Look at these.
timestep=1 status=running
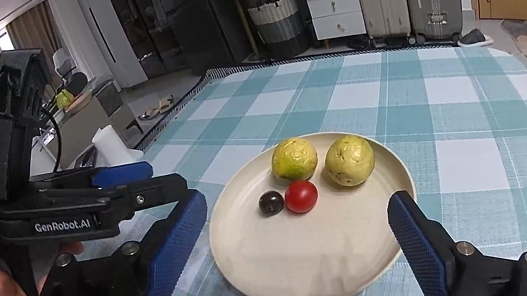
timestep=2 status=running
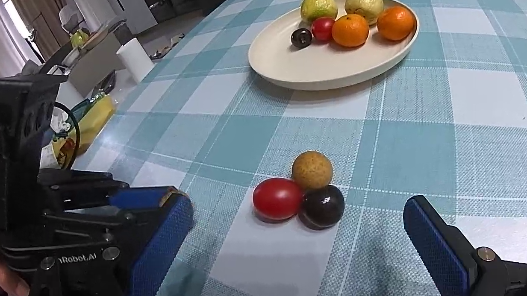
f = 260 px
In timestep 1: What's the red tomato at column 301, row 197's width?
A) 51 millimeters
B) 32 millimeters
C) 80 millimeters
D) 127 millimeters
B) 32 millimeters
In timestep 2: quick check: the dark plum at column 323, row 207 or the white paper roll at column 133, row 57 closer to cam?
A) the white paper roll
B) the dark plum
B) the dark plum
